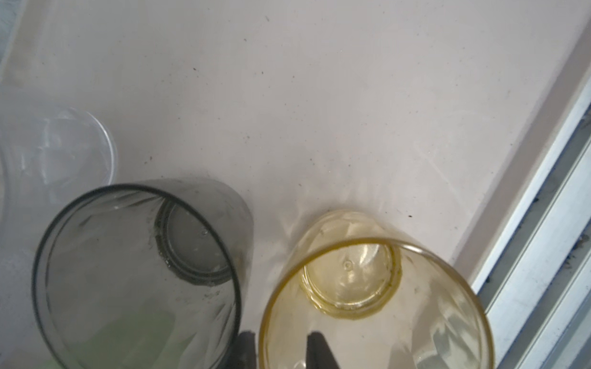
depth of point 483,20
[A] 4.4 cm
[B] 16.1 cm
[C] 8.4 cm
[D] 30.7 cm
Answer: B
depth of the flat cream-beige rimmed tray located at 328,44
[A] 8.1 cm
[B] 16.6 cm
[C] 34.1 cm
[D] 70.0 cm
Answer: B
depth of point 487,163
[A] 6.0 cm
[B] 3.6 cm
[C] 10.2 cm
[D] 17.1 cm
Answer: D
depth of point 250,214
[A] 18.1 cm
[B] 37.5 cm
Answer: A
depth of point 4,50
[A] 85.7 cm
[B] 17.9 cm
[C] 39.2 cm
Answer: B
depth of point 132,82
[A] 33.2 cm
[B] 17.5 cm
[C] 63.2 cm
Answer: B
